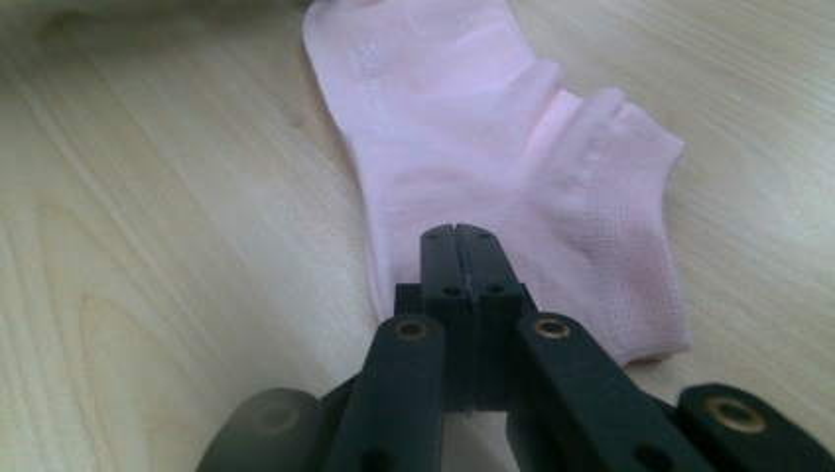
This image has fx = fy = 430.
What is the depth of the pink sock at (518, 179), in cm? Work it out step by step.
True span: about 8.7 cm
Edges: (363, 187), (666, 172)
Apparent span = sqrt((666 - 363)^2 + (187 - 172)^2) = 303 px
Distance from the camera = focal length * true span / apparent span = 430 * 8.7 / 303 = 12.3 cm
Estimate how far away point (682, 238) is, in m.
0.125
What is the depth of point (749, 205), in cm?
13.1
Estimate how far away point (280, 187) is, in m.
0.135
